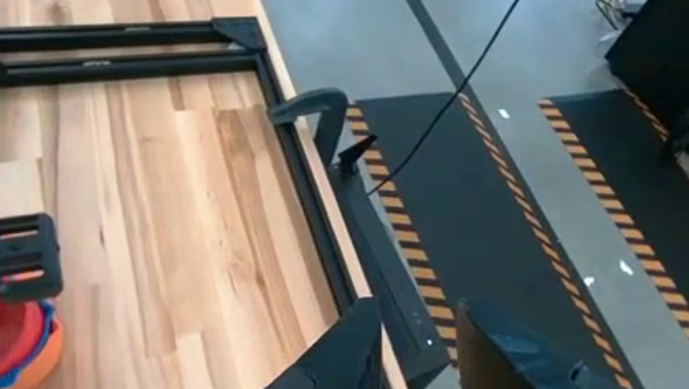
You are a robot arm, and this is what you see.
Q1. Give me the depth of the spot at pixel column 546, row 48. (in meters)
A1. 2.4 metres

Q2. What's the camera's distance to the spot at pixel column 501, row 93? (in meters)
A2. 2.1 metres

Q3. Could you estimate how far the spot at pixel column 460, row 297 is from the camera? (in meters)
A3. 1.6 metres

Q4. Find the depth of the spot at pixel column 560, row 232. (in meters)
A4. 1.8 metres

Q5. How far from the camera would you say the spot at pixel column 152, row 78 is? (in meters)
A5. 0.7 metres

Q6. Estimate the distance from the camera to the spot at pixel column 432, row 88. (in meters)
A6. 2.1 metres

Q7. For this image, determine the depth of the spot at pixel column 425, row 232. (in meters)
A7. 1.7 metres

